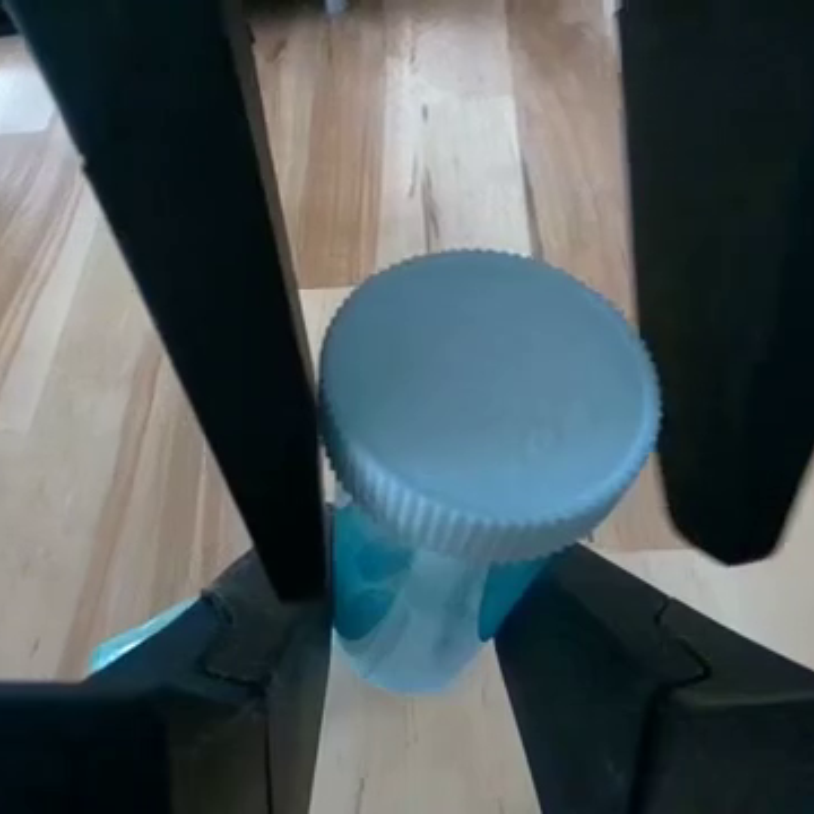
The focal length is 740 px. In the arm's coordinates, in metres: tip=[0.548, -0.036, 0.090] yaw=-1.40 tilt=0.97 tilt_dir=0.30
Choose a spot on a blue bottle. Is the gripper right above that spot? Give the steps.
Blue bottle: pixel (453, 485)
Spot straight below the gripper: (423, 540)
Error right in the picture ≈ 0.006 m
Error up in the picture ≈ -0.018 m (measured parallel to the ground, though from here the point appears above the landing spot)
Picture right, in the arm's axes = (cos(yaw), sin(yaw)) = (cos(-1.40), sin(-1.40)) = (0.170, -0.985)
Picture up, in the arm's axes = (-sin(yaw), cos(yaw)) = (0.985, 0.170)
Move = error right × picture right + error up × picture up = 0.006 × (0.170, -0.985) + (-0.018) × (0.985, 0.170) = (-0.017, -0.009) m
Goal = tip + move = (0.548, -0.036) + (-0.017, -0.009) = (0.531, -0.045) m
Length of the move = √((-0.017)² + (-0.009)²) = 0.019 m
Lined up (within 0.02 m)? 0.019 < 0.02, so yes
